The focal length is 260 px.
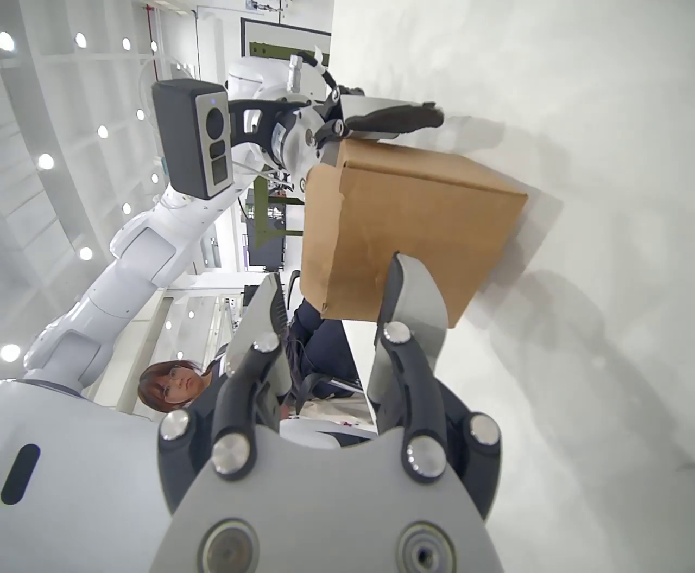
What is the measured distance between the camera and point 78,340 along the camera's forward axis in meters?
0.435

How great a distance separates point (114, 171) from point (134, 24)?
3.274 m

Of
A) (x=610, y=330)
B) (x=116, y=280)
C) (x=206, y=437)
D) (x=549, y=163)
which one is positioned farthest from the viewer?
(x=116, y=280)

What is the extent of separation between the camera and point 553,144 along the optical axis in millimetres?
111

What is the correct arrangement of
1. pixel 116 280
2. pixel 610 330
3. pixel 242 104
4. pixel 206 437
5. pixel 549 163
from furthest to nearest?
1. pixel 116 280
2. pixel 242 104
3. pixel 549 163
4. pixel 610 330
5. pixel 206 437

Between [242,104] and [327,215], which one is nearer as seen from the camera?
[327,215]

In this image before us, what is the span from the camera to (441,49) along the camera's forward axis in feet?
0.586

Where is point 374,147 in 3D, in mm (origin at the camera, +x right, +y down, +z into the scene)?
(19, -65, 137)

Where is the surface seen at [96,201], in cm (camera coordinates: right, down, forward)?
(-447.7, -125.3, 452.4)

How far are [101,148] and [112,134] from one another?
442 mm

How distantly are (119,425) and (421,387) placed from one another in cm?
50.2

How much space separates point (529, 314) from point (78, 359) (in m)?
0.660

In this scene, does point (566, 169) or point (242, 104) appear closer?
point (566, 169)

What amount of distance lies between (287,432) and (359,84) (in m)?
0.567

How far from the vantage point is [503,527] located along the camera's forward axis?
0.454ft

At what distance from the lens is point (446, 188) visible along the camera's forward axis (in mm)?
111

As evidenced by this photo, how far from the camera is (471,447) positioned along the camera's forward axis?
0.192 ft

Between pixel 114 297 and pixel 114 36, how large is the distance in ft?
23.936

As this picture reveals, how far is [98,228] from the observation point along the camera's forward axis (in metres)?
4.590

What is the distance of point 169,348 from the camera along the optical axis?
4.993 m

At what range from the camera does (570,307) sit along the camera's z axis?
106 mm

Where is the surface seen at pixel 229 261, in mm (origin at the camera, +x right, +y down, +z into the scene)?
(-2674, -216, 6269)
